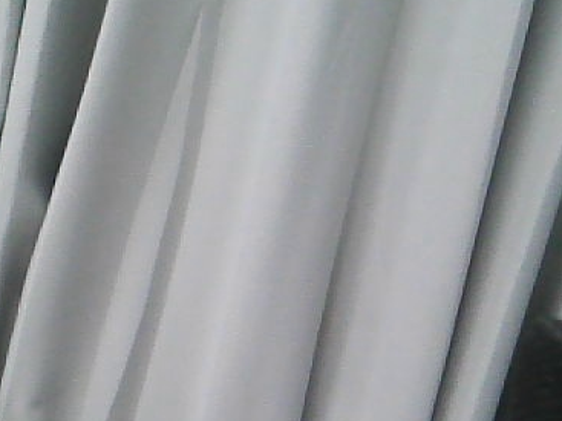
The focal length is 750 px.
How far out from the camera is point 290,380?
698 millimetres

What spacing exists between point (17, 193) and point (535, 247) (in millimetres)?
459

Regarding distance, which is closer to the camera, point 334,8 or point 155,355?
point 334,8

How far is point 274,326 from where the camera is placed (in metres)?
0.683

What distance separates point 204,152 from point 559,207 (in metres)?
0.322

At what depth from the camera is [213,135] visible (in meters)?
0.695

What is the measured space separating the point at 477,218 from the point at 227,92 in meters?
0.248

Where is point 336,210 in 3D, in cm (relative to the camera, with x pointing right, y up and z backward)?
(4.9, 0.0, -67.6)

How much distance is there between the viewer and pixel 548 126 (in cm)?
63.0

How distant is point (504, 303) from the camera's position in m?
0.659

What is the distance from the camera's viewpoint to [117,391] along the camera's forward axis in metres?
0.738

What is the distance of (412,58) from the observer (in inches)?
25.52

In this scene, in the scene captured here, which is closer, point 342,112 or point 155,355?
point 342,112

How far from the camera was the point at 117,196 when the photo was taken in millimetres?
696

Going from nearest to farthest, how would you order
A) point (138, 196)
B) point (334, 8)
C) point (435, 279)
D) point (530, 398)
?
point (530, 398) < point (334, 8) < point (435, 279) < point (138, 196)

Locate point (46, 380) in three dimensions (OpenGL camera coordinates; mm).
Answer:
(-225, -163, -726)

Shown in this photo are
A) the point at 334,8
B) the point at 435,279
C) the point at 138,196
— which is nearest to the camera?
the point at 334,8

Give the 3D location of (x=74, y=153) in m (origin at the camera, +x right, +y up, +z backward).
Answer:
(-0.186, 0.051, -0.668)

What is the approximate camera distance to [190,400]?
72.4 cm

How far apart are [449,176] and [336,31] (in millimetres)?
157

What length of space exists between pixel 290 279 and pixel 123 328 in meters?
0.177

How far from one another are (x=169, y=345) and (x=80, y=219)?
15.0cm

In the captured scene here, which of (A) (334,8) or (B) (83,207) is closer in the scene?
(A) (334,8)
